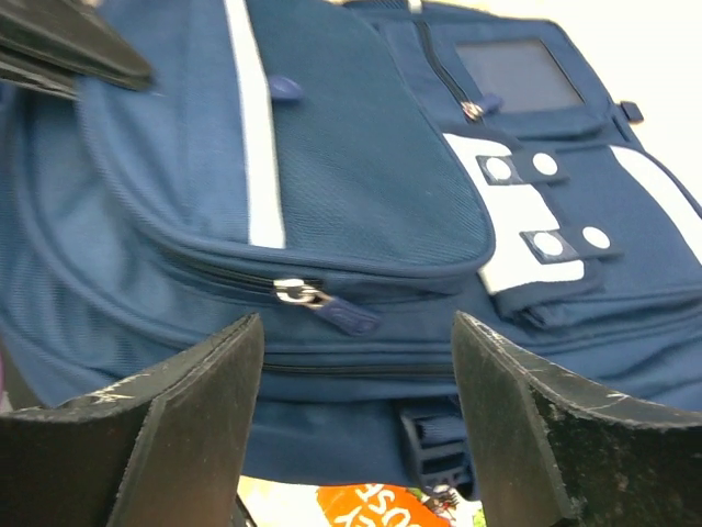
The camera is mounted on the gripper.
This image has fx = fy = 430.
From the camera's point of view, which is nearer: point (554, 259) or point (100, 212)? Point (100, 212)
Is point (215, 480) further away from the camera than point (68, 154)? No
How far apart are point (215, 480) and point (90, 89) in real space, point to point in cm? About 12.5 cm
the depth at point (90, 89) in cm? About 13.7 cm
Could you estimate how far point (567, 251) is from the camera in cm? About 25.6 cm
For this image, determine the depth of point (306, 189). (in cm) About 15.7 cm
